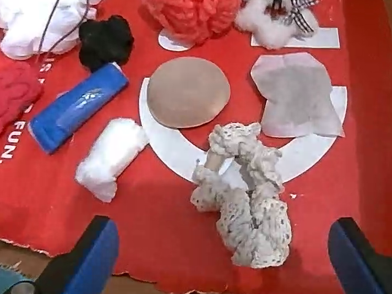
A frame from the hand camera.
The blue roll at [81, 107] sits 21.3 cm from the camera.
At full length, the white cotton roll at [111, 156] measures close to 4.8 cm.
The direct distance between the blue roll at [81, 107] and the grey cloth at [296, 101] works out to 13.8 cm.
